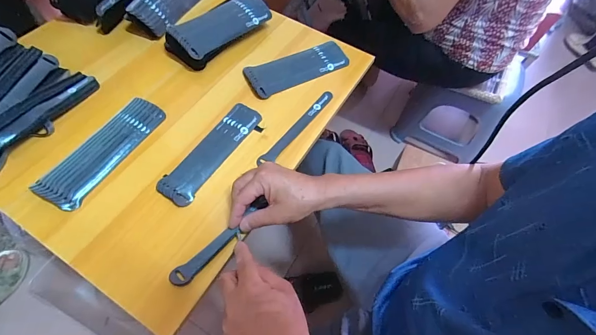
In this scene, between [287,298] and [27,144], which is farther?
[27,144]

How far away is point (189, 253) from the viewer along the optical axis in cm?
40.5

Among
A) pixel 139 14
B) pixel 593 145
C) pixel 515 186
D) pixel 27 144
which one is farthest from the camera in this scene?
pixel 139 14

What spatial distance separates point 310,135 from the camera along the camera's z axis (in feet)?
1.682

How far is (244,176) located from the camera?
41.6 cm

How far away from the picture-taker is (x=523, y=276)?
0.805 ft

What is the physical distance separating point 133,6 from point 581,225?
709 millimetres

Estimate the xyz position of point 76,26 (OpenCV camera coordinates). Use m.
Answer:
(-0.458, -0.291, 0.628)

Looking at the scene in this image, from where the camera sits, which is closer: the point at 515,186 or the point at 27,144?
the point at 515,186

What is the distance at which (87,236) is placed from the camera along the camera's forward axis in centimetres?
41.2

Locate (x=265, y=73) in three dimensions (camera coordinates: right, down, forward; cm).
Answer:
(-6.2, -17.6, 57.0)

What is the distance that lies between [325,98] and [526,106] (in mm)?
1417

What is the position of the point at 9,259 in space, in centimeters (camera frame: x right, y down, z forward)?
(-77.5, 24.7, 81.7)

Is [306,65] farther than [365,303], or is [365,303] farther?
[306,65]

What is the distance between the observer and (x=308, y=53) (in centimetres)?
60.4

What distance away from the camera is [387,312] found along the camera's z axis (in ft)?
1.333

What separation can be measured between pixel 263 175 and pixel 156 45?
1.293 feet

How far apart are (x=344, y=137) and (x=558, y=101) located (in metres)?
1.158

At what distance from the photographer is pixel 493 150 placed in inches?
61.53

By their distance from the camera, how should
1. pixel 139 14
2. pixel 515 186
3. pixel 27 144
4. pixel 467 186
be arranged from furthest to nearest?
pixel 139 14
pixel 27 144
pixel 467 186
pixel 515 186

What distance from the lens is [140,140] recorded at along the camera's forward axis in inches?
19.03

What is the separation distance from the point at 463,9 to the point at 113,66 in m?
0.757

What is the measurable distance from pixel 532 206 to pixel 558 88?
157.6 cm
